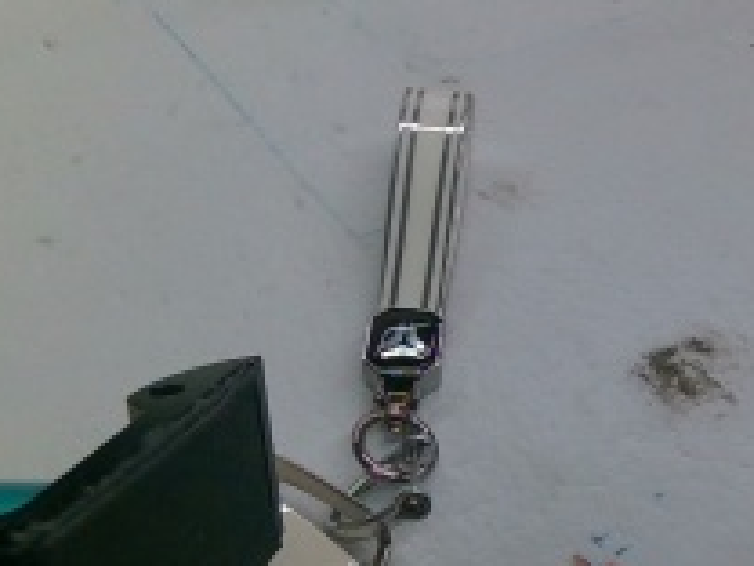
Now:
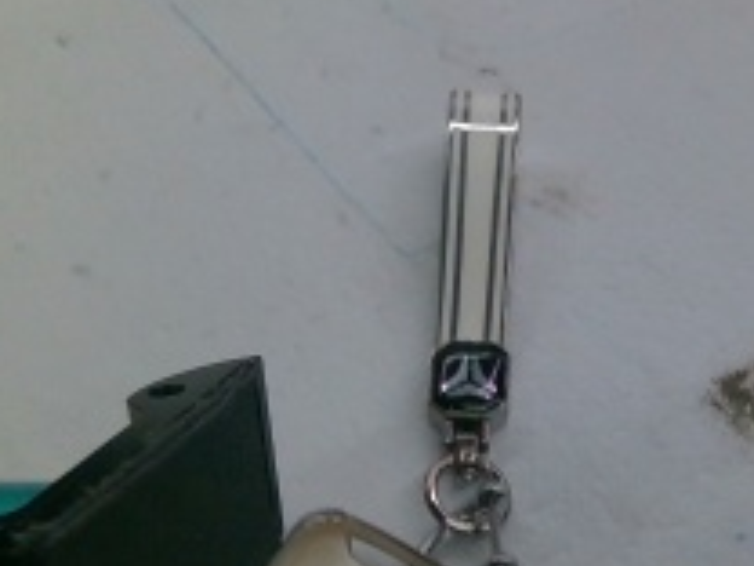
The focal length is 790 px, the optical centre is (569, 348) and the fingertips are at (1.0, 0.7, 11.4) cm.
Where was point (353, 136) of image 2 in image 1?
[316, 132]
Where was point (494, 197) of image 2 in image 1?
[438, 187]
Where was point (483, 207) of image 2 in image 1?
[427, 195]
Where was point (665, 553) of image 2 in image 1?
[584, 508]
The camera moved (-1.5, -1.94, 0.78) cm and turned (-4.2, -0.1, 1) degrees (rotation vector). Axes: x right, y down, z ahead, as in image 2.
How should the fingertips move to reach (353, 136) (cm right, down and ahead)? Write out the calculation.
In image 1: (316, 132)
Lens distortion: small
Corrected for the turn = (316, 132) rotated by (4.2, 0.1, -1) degrees = (307, 73)
Disparity in y = 73 - 136 = -63 px
Pixels from centre = 73 - 348 = -275 px
Depth = (focal length * move down - pixels from centre * move ahead) / disparity = (790 * (-1.94) - (-275) * 0.78) / (-63) = (-1532.6 - (-214.5)) / (-63) = -1318.1 / (-63) = 20.9 cm
Right of the camera = (x - centre x) * depth / focal length = (353 - 569) * 20.9 / 790 = -5.7 cm
Down from the camera = (y - centre y) * depth / focal length = (136 - 348) * 20.9 / 790 = -5.6 cm
Offset = (right, down, depth) - fingertips = (-5.7, -5.6, 20.9) - (1.0, 0.7, 11.4) = (-6.7, -6.3, 9.5) cm
Is that point where the fingertips would close? no
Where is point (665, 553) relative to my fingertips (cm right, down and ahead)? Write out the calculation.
In image 1: (584, 508)
Lens distortion: small
Corrected for the turn = (584, 508) rotated by (4.2, 0.1, -1) degrees = (587, 448)
Disparity in y = 448 - 553 = -105 px
Pixels from centre = 448 - 348 = 100 px
Depth = (focal length * move down - pixels from centre * move ahead) / disparity = (790 * (-1.94) - 100 * 0.78) / (-105) = (-1532.6 - 78) / (-105) = -1610.6 / (-105) = 15.3 cm
Right of the camera = (x - centre x) * depth / focal length = (665 - 569) * 15.3 / 790 = 1.9 cm
Down from the camera = (y - centre y) * depth / focal length = (553 - 348) * 15.3 / 790 = 4.0 cm
Offset = (right, down, depth) - fingertips = (1.9, 4.0, 15.3) - (1.0, 0.7, 11.4) = (0.9, 3.3, 3.9) cm
Is that point where the fingertips would close? no
